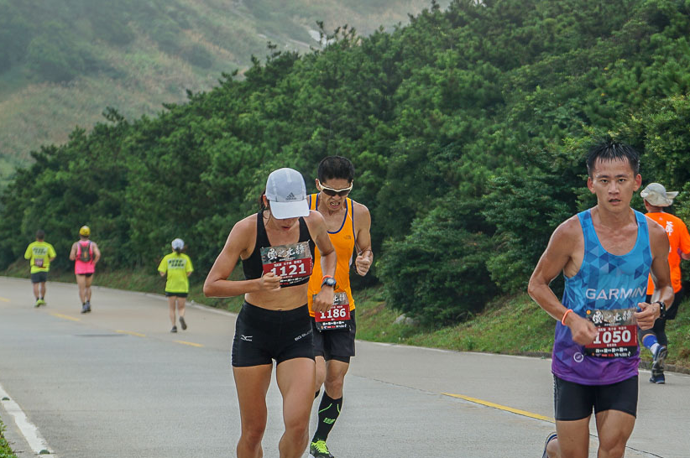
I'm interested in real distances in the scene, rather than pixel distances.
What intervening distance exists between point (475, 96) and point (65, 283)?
17.8 metres

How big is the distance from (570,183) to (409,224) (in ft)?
33.4

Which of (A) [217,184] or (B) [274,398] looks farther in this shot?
(A) [217,184]

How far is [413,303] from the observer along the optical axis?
90.8ft

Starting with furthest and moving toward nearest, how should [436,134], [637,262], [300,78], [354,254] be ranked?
[300,78], [436,134], [354,254], [637,262]

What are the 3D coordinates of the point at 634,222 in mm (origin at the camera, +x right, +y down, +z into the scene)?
(1442, -31, 6330)

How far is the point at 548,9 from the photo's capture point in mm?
41460

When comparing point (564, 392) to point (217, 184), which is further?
point (217, 184)

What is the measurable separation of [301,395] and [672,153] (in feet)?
49.9

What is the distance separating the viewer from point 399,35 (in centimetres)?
4707

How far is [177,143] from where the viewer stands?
43.6 meters

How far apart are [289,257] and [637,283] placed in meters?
1.92

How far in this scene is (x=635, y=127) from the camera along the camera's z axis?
22.9 meters

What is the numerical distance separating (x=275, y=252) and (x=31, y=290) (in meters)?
34.7

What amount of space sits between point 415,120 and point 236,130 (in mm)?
11980

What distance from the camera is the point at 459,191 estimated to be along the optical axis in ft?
97.2

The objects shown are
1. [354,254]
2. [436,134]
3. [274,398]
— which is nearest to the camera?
[354,254]

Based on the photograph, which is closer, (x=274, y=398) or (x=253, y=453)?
(x=253, y=453)

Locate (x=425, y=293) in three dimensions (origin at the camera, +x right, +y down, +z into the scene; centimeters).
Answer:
(172, 138, 2714)

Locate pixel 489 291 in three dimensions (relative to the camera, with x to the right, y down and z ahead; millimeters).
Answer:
(3210, 1387, 28111)

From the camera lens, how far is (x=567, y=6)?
4056 cm

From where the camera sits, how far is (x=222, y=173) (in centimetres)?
4140

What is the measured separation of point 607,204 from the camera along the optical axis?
6243 millimetres
